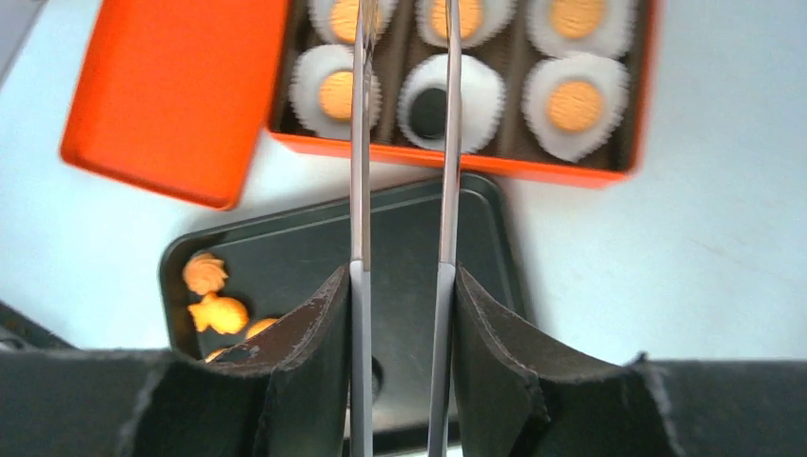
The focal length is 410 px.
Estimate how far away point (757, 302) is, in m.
0.36
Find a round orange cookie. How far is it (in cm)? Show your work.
Position in the image: (576, 99)
Edge pixels: (547, 106), (602, 106)
Apparent size = 602 - 547 = 55 px
True size ~ 4.8 cm
Distance = focal length * true size / apparent size = 410 * 4.8 / 55 = 35.8 cm
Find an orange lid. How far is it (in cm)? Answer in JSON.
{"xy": [167, 118], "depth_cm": 42.6}
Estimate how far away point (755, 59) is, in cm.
37.3
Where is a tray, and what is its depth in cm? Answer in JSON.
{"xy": [284, 249], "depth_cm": 40.8}
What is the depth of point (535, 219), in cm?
38.7
